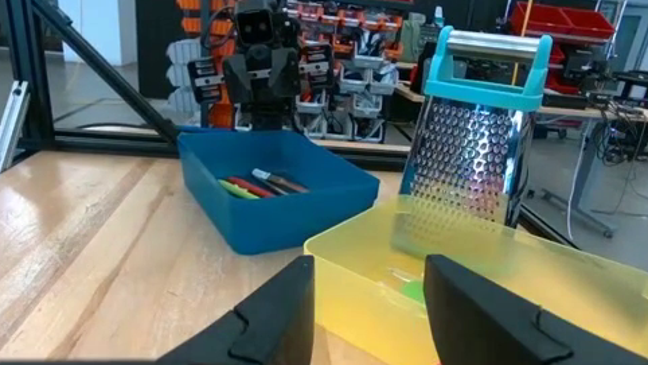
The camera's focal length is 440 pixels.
Aligning with the yellow bin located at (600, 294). Lateral correction? Vertical correction? Right by 228 mm, down by 155 mm
